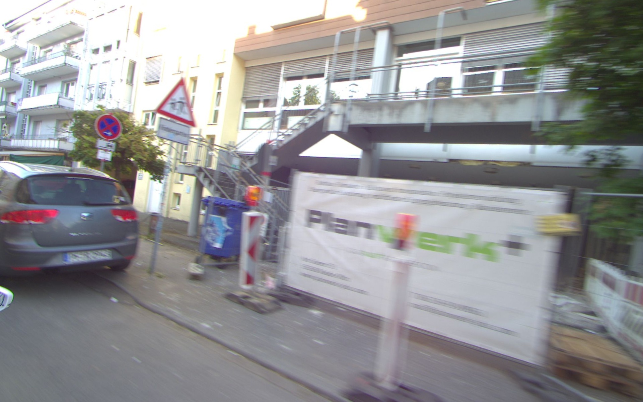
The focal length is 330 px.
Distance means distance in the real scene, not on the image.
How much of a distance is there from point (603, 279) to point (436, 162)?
5396 millimetres

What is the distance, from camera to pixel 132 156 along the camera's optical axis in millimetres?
11341

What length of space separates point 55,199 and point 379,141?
28.2 ft

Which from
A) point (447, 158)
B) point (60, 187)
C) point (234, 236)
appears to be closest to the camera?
point (60, 187)

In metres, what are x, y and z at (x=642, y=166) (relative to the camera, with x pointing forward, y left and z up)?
(8.17, -7.90, 1.03)

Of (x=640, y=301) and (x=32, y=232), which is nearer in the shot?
(x=32, y=232)

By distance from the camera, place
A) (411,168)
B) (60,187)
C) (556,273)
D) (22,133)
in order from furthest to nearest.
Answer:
(22,133), (411,168), (60,187), (556,273)

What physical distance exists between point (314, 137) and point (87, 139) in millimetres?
7357

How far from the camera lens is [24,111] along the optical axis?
83.7ft

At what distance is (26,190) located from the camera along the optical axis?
3860mm

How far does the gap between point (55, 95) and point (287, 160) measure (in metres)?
21.0

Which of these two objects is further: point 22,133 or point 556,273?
point 22,133

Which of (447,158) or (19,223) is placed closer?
(19,223)

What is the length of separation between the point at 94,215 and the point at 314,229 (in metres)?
2.99

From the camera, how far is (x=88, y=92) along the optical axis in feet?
67.4

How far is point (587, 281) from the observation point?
910 cm

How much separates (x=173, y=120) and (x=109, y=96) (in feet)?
56.7

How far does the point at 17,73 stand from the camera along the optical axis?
97.0 ft

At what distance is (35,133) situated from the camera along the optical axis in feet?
88.3

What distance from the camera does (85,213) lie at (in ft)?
14.2

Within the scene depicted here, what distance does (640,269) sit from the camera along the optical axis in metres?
7.54

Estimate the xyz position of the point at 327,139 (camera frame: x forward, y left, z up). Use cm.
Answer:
(1295, -18, 267)

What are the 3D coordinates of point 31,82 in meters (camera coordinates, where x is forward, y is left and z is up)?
(27.26, 24.01, 10.08)
